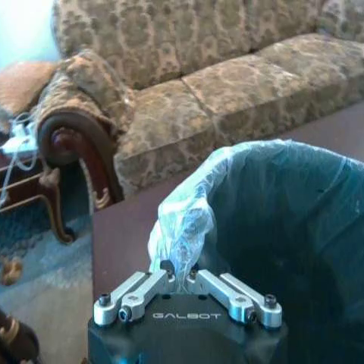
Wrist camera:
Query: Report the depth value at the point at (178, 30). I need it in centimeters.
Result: About 167.3 cm
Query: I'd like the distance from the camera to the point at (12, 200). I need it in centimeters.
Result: About 125.6 cm
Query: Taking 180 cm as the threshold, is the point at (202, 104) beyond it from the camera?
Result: No
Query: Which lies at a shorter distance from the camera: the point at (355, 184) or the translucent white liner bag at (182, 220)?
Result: The translucent white liner bag at (182, 220)
